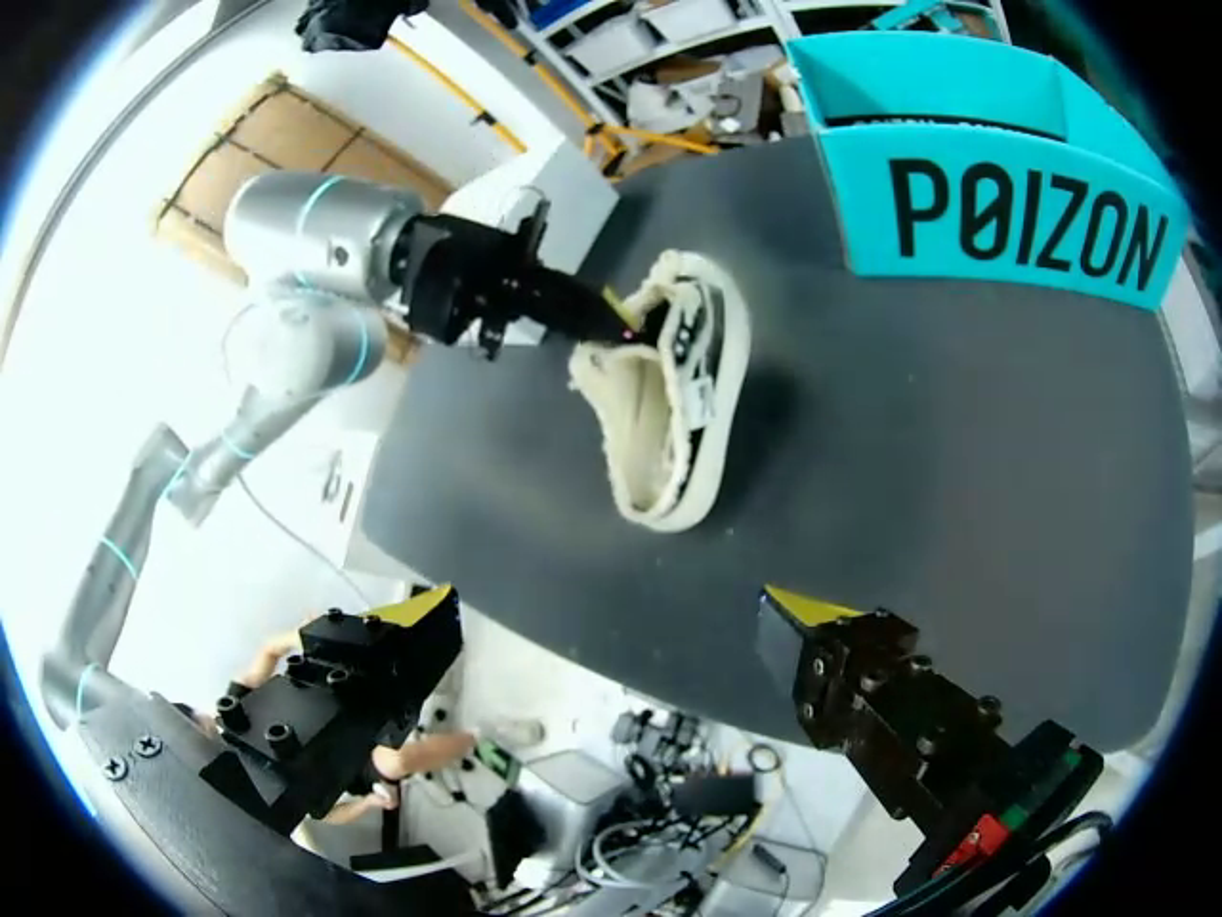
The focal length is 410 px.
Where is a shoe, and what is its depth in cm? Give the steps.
Position in the image: (652, 383)
Edges: (569, 367), (736, 406)
Span in the image = sqrt((736 - 569)**2 + (406 - 367)**2) = 171 px
Physical span ~ 13.7 cm
Depth = focal length * physical span / span in the image = 410 * 13.7 / 171 = 32.8 cm
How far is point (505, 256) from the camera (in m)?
0.250
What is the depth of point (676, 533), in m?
0.320
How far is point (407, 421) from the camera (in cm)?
68.7
